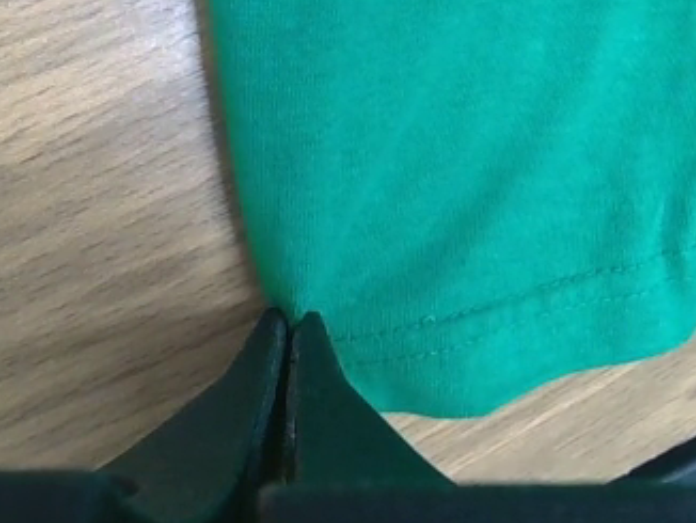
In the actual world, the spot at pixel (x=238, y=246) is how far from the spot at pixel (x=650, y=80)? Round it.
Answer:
Roughly 9 cm.
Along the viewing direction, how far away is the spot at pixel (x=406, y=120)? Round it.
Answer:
Roughly 14 cm.
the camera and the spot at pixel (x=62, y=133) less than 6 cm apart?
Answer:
No.
